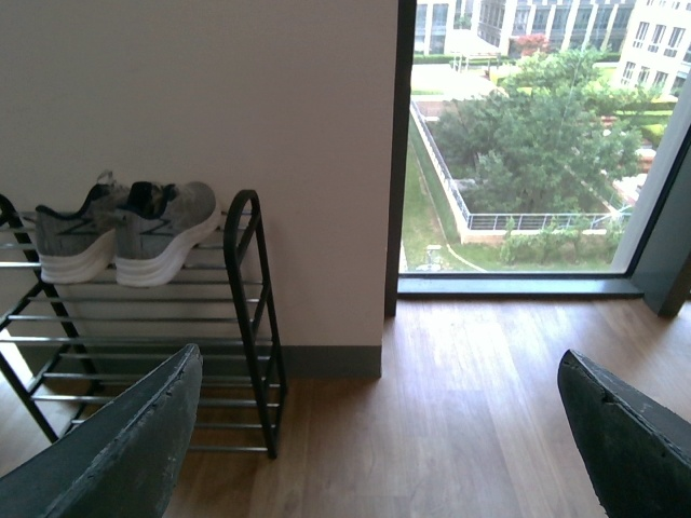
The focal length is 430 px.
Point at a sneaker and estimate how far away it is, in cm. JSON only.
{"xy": [164, 220], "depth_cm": 56.4}
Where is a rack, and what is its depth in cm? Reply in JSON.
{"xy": [87, 339], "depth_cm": 83.7}
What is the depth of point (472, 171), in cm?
112.8
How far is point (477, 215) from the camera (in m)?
1.204
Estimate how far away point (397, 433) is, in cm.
94.8
